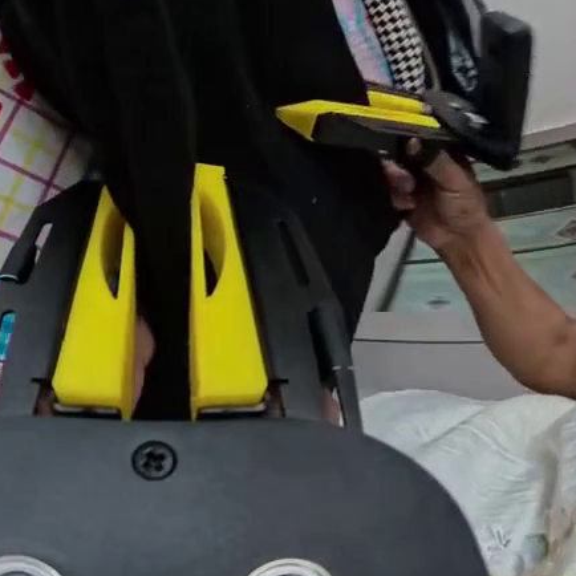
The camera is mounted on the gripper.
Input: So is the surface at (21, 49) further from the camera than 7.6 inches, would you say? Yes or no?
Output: no
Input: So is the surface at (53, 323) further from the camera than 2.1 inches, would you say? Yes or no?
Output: yes
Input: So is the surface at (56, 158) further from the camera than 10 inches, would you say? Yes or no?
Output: no
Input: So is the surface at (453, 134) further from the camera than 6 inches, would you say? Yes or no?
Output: yes
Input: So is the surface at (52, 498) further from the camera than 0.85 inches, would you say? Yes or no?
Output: yes
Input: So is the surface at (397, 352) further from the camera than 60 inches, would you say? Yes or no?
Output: yes
